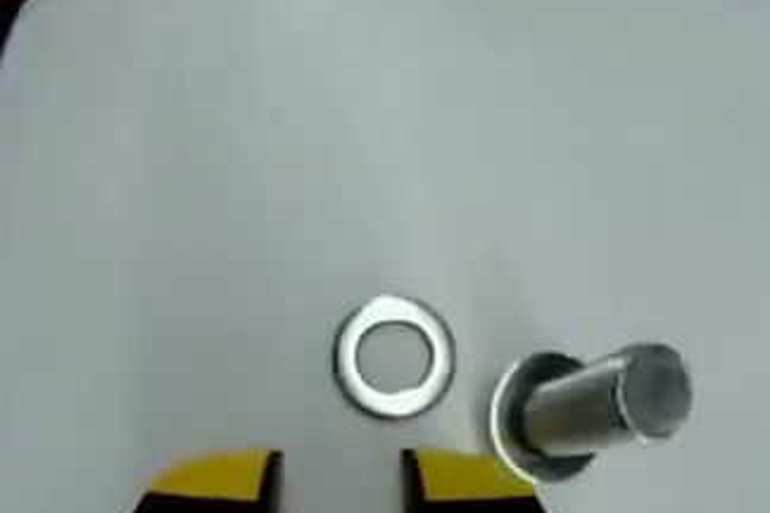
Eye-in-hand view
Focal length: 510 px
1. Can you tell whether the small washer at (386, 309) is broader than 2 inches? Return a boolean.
False
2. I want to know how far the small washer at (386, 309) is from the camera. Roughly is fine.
Its depth is about 6 inches.
